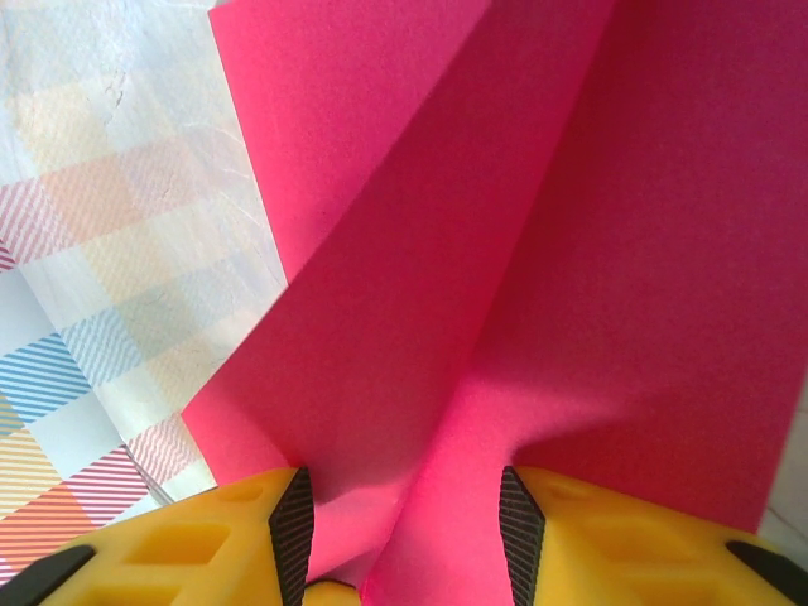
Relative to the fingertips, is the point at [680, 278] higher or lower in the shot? higher
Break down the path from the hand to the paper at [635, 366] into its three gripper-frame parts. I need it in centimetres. right 2.9, then up 3.7, then back 1.4
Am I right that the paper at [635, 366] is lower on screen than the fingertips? no
